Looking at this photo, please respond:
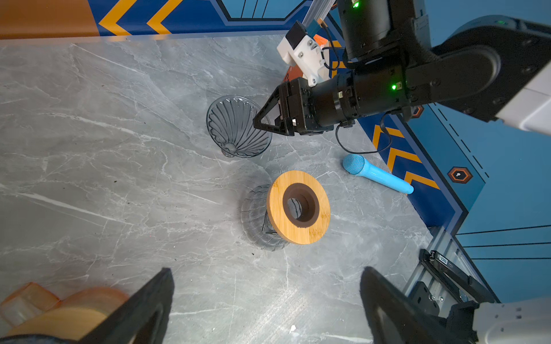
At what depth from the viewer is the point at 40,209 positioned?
0.813 ft

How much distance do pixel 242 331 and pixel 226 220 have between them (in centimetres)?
15.4

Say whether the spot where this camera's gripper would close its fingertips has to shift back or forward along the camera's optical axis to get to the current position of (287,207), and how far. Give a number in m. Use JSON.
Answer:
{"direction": "forward", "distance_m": 0.173}

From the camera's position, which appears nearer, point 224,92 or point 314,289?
point 314,289

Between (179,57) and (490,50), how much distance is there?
47.0 centimetres

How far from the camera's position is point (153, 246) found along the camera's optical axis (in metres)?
0.281

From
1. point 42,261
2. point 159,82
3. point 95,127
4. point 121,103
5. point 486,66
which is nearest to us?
point 486,66

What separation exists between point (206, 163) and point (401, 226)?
50.9cm

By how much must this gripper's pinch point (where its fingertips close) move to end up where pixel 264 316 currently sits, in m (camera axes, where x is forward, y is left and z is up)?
(0.212, 0.005, -0.169)

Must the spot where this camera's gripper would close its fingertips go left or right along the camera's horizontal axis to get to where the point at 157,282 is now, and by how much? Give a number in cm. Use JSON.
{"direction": "left", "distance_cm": 4.5}

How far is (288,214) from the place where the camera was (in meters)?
0.264

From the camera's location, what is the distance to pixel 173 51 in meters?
0.415

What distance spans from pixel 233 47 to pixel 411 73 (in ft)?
1.425

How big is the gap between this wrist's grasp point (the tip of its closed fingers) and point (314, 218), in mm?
195

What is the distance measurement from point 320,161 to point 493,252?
20.27 inches

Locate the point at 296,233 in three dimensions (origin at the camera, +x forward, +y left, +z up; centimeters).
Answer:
(25.9, -3.8, -8.2)

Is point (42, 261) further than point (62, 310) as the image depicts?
Yes

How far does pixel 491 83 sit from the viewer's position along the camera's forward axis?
0.151 metres

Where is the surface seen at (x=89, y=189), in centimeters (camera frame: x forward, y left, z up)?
(27.5, 25.5, -2.8)

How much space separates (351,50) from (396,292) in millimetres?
220

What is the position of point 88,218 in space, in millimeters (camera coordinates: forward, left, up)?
(263, 245, -64)

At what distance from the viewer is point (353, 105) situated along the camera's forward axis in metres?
0.236

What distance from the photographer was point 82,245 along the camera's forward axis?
0.825 feet

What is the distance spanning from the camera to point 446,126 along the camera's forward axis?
0.490 meters

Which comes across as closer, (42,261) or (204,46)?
(42,261)

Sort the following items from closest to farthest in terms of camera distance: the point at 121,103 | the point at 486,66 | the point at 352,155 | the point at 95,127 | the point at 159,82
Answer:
the point at 486,66 < the point at 95,127 < the point at 121,103 < the point at 159,82 < the point at 352,155

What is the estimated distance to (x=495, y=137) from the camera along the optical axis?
0.433 meters
